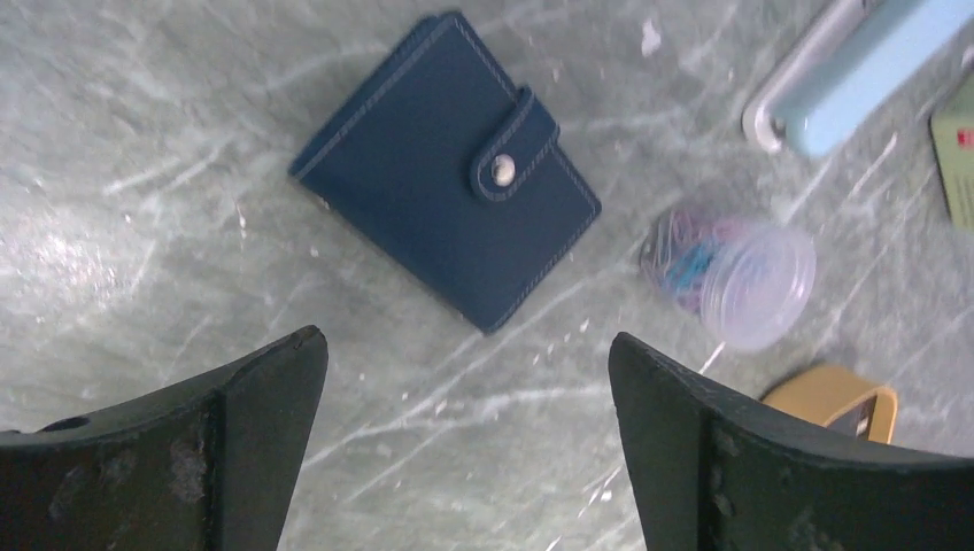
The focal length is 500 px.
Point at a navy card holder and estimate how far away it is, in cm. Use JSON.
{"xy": [434, 161], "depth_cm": 17.6}
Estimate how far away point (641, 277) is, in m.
0.259
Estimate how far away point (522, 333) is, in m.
0.239
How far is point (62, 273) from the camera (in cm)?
15.6
